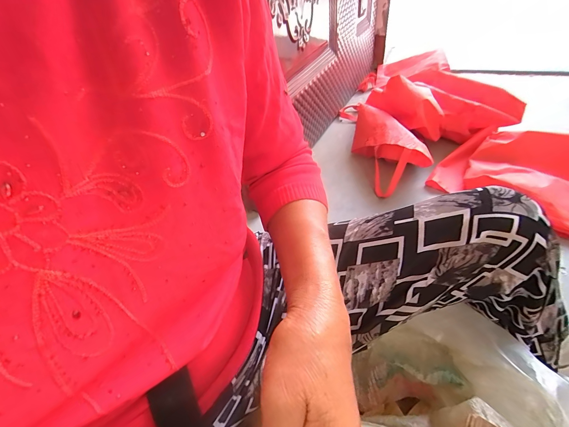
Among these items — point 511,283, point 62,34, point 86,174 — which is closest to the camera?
point 62,34

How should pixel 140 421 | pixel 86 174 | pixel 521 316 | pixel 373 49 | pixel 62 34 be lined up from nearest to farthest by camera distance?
1. pixel 62 34
2. pixel 86 174
3. pixel 140 421
4. pixel 521 316
5. pixel 373 49

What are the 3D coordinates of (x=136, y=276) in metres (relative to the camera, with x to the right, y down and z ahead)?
(-0.092, 0.039, 0.169)

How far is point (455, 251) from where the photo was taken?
271mm

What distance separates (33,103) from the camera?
0.362 feet

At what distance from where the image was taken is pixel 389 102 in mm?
1025

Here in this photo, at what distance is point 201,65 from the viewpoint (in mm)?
156

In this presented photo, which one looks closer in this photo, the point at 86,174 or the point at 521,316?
the point at 86,174

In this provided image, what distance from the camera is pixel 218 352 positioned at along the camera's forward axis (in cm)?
24.0

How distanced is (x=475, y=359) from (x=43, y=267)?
0.423m

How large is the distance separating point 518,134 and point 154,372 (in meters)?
1.173

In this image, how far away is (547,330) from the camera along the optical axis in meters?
0.371

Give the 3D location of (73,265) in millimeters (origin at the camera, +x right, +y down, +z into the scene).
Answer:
(-109, 27, 141)

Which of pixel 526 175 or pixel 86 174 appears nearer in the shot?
pixel 86 174

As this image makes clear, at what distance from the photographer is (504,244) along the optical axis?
0.865ft

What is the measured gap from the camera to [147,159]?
152 mm

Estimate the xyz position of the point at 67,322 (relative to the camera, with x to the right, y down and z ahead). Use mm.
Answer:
(-116, 58, 146)

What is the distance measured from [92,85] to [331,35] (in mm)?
1134

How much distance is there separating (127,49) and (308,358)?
188 mm

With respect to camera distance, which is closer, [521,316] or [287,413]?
[287,413]

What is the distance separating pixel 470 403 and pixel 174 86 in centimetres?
37.8

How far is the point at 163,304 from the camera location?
7.25 inches

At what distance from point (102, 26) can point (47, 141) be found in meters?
0.056
